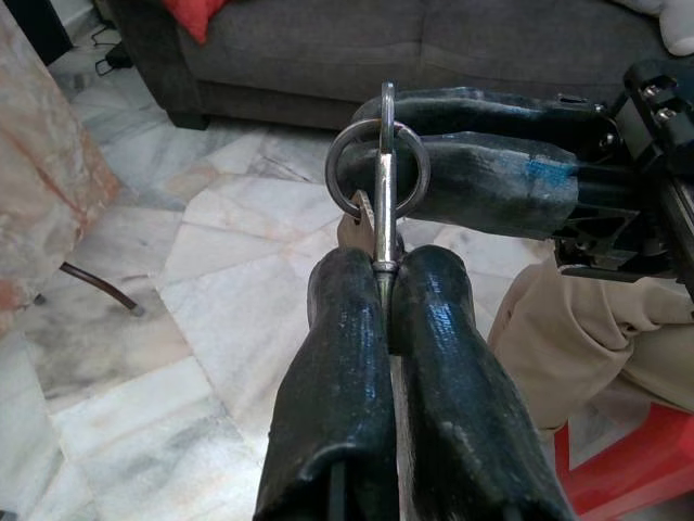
1. Camera-wise, the spot at pixel <214, 205> or the spot at pixel <60, 176>, which is closer? Answer in JSON.
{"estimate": "spot at pixel <60, 176>"}
2. Report the depth value at the spot at pixel <188, 254>. I need it in m. Answer in JSON.
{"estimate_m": 1.23}
3. Work out whether the spot at pixel <662, 193> or the spot at pixel <260, 224> is the more distant one. Answer in JSON.
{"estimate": "spot at pixel <260, 224>"}
4. Tell me the distance from the viewpoint to the spot at pixel <208, 33>. I need it in m. Answer in JSON.
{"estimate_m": 1.25}
5. Tell me the distance between the camera and the spot at pixel <423, 36>. I need it in m. Answer in JSON.
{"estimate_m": 1.20}
